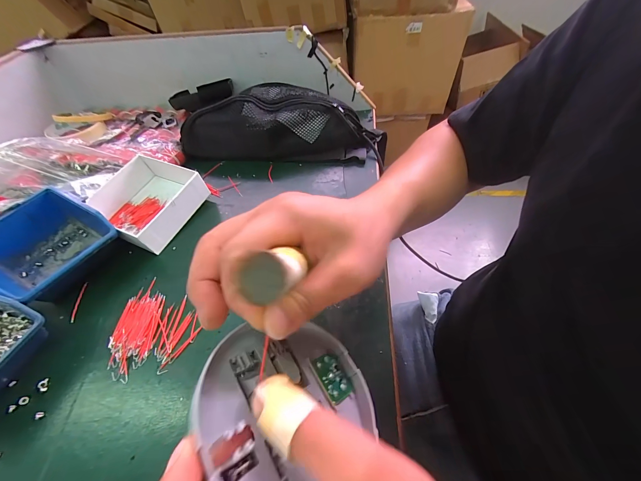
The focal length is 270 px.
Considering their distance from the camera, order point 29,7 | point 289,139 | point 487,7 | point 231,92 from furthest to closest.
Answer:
point 487,7 > point 29,7 > point 231,92 > point 289,139

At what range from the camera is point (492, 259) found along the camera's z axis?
3.929ft

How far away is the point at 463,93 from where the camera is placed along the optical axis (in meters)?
1.30

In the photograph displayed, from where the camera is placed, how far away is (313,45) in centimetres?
43.4

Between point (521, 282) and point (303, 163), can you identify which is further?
point (303, 163)

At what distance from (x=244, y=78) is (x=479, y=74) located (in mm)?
1286

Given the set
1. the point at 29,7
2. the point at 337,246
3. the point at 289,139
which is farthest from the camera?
the point at 29,7

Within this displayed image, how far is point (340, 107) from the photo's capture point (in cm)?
42.0

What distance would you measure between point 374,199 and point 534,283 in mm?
211

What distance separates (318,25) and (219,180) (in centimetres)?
98.9

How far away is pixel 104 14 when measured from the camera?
113.0 cm

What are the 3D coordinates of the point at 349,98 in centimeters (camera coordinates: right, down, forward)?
(5.4, -26.1, 49.3)

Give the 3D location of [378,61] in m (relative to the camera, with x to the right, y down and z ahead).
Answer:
(0.238, -0.736, 1.111)

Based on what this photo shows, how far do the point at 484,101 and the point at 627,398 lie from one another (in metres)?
0.29

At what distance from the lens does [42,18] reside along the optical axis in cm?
101.9

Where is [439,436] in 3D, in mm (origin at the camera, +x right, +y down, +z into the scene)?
(135, 222, 305)

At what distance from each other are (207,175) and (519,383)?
480 mm

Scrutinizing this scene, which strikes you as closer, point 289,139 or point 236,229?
point 236,229

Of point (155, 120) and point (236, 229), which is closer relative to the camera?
point (236, 229)

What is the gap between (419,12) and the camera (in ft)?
3.25

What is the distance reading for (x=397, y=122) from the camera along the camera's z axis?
1.39m

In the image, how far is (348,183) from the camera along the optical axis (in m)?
0.42

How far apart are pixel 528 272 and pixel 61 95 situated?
0.79 meters
